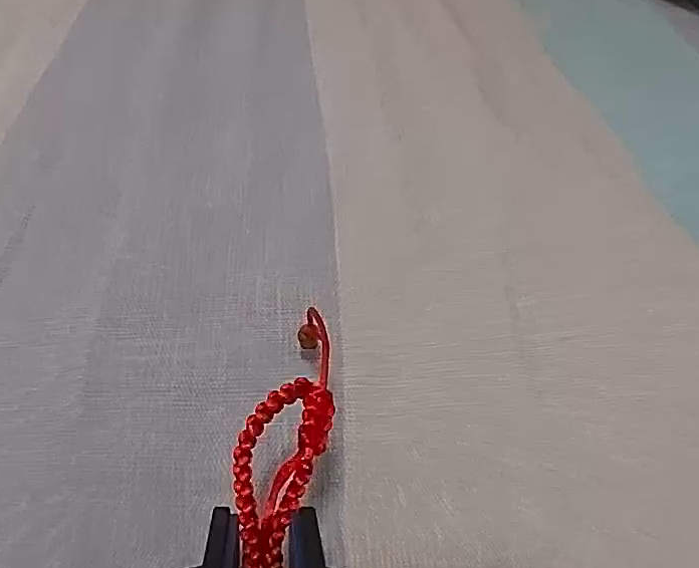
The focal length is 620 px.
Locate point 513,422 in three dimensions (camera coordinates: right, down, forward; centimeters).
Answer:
(4.7, 3.8, 16.8)

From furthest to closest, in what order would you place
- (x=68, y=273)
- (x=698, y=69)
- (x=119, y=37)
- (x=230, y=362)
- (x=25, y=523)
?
(x=698, y=69) > (x=119, y=37) > (x=68, y=273) > (x=230, y=362) > (x=25, y=523)

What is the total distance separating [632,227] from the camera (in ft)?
0.77

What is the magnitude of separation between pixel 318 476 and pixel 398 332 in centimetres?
5.4

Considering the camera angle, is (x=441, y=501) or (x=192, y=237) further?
(x=192, y=237)

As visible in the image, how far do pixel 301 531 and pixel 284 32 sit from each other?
0.29 meters

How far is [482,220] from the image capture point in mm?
227

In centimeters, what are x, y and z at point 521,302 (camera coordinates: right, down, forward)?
(5.7, 0.5, 20.0)

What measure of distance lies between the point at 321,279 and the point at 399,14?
232 mm

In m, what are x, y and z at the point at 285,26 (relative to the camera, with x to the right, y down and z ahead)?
(-0.033, -0.150, 0.335)

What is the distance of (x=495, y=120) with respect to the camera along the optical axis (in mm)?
277

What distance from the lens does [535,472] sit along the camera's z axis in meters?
0.16

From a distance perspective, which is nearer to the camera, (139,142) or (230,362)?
(230,362)

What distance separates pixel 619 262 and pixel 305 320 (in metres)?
0.12

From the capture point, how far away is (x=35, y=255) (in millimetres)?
200

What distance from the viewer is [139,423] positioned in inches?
6.24

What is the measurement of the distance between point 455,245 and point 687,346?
90 mm

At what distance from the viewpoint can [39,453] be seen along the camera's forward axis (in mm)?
149

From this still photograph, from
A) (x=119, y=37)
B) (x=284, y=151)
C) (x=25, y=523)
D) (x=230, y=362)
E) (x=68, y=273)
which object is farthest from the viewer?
(x=119, y=37)

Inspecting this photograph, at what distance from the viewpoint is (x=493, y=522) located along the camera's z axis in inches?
5.84

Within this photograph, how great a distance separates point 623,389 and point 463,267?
67mm

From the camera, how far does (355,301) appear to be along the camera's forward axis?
19.4 cm

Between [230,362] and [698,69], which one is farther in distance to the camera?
[698,69]
